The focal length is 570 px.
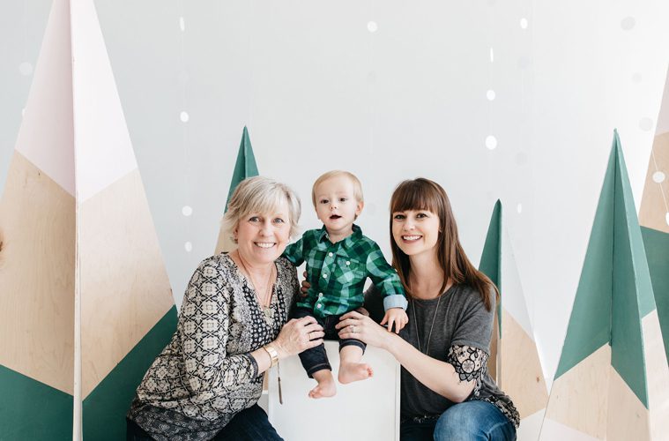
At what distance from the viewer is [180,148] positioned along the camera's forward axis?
2.47 metres

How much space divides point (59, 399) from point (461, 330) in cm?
118

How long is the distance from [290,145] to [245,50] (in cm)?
46

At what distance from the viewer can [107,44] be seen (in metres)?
2.41

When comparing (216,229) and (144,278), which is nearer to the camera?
(144,278)

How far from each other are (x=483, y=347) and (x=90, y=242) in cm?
120

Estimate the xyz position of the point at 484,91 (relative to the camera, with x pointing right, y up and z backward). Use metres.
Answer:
(0.66, 0.57, -2.50)

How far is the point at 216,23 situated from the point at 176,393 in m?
1.62

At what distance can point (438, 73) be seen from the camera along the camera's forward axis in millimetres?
2482

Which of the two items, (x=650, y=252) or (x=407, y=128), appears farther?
(x=407, y=128)

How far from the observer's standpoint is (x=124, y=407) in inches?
71.9

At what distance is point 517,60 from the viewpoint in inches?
99.1

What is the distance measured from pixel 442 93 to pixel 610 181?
3.24ft

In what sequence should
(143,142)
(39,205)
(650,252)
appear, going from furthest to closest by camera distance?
(143,142) > (650,252) > (39,205)

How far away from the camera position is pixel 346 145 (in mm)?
2490

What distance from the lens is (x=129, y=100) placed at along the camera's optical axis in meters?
2.43

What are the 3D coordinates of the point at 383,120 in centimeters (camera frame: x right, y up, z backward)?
(22, 44, -249)

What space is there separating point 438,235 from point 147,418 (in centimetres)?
100

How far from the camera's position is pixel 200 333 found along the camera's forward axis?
4.75 ft

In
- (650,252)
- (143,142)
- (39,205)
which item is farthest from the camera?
(143,142)

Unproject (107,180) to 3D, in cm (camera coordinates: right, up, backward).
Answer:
(-69, 12, -171)

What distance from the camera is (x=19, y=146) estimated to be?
1.56 metres

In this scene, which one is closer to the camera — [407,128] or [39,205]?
[39,205]
